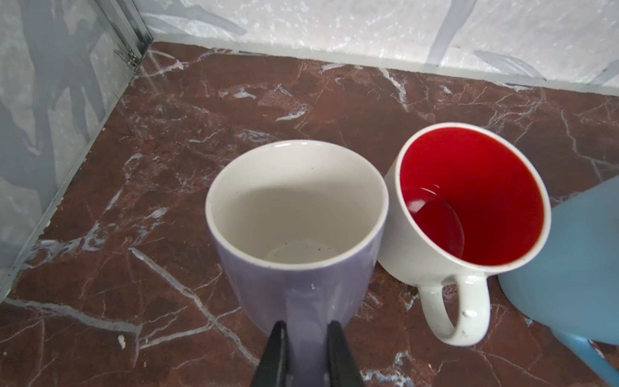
Pick the nearer of point (368, 138) and the red-lined white mug located at (471, 203). Use a full sentence.
Answer: Weighing point (368, 138) against the red-lined white mug located at (471, 203) for camera distance, the nearer is the red-lined white mug located at (471, 203).
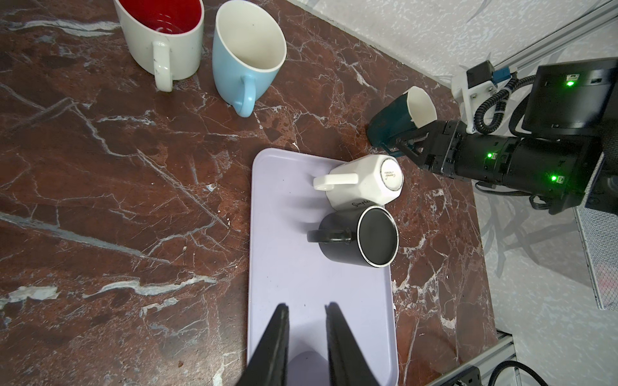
Pick the nearer of the lavender plastic tray located at (301, 284) and point (217, 62). Use a full sentence.
Answer: Weighing the lavender plastic tray located at (301, 284) against point (217, 62) for camera distance, the nearer is point (217, 62).
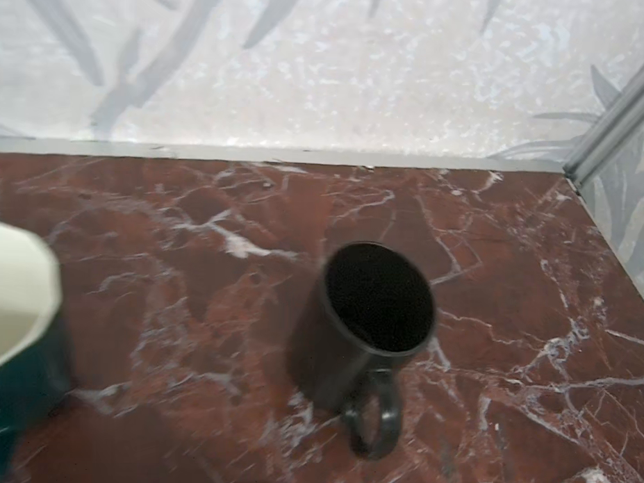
Pick the nearer of point (615, 413) and the teal mug located at (1, 368). Use a full sentence.
Answer: Weighing point (615, 413) against the teal mug located at (1, 368) for camera distance, the nearer is the teal mug located at (1, 368).
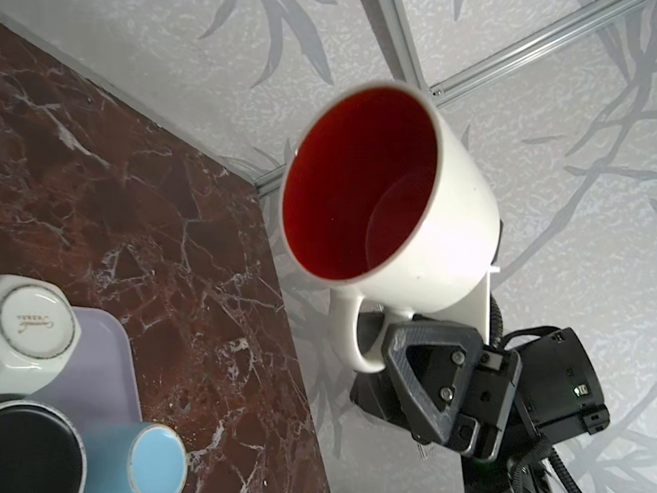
Pick the nearer of the mug located at (453, 226) and point (41, 2). Use a full sentence.
Answer: Weighing the mug located at (453, 226) against point (41, 2) for camera distance, the nearer is the mug located at (453, 226).
